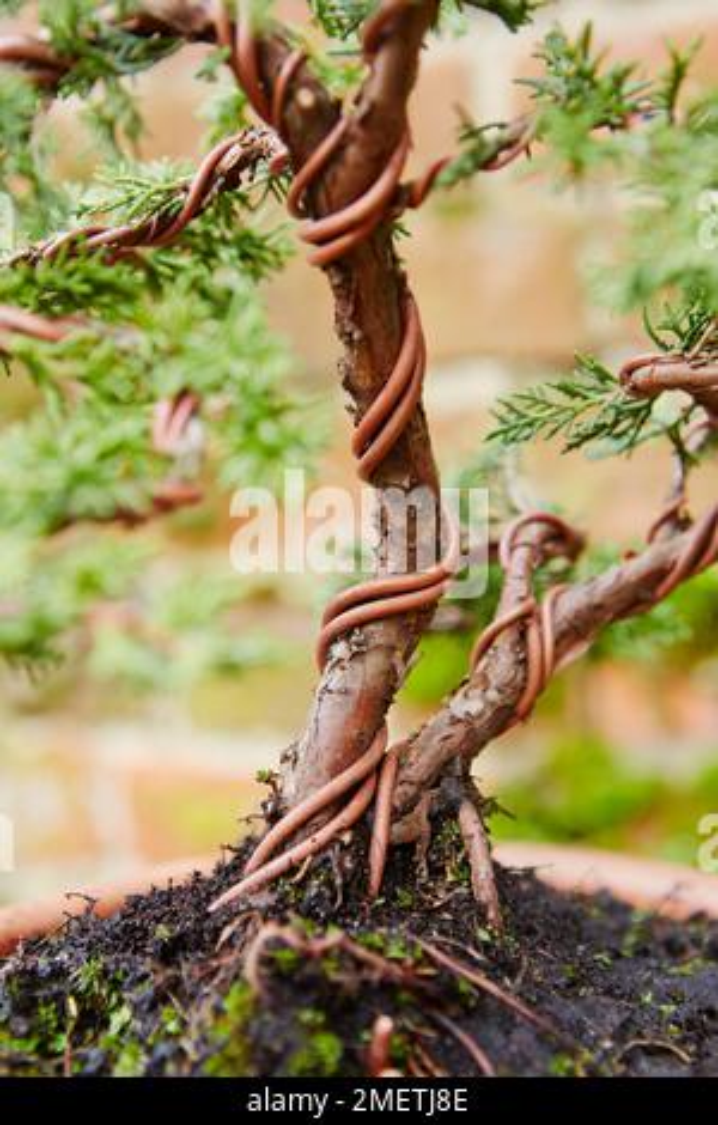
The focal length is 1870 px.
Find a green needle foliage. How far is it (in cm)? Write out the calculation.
Location: (577, 412)
Edge pixels: (496, 412), (652, 412)
Apparent span = 652 − 496 = 156 px
Real span ≈ 4.7 cm
Depth = focal length × real span ÷ apparent span = 1870 × 4.7 ÷ 156 = 56.3 cm
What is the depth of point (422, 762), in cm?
59.6
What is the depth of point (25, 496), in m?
0.775
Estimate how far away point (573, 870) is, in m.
0.795
